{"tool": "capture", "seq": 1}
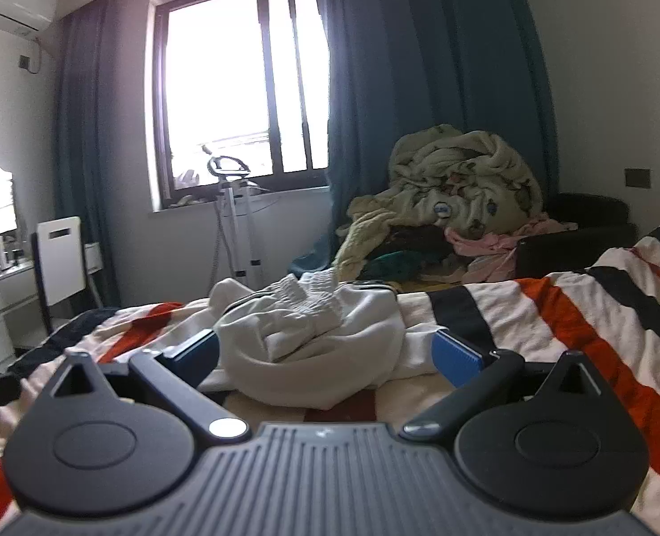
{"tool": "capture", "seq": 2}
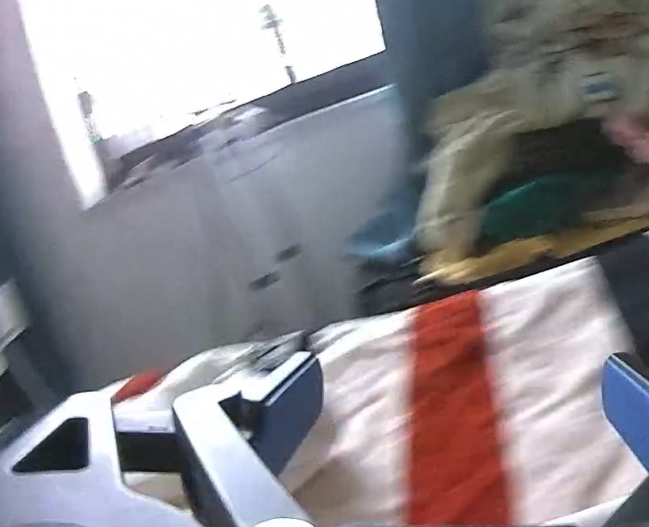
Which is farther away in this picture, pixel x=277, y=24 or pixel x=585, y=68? pixel x=277, y=24
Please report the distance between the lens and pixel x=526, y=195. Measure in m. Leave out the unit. 1.22
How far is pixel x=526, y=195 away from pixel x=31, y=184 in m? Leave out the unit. 1.64
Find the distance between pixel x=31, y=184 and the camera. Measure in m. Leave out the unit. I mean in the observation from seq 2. 1.93
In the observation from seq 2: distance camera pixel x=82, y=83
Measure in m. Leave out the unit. 1.94
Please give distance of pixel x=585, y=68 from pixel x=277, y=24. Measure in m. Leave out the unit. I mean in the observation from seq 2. 1.00
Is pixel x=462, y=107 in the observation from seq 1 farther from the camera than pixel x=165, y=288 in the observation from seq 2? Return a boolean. false
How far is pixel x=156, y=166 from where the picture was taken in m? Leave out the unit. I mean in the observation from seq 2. 1.93
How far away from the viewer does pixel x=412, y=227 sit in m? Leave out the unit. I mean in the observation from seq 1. 1.38
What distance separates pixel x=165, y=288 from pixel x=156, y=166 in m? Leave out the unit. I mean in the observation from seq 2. 0.40
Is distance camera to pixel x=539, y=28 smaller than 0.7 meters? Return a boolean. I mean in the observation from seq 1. false
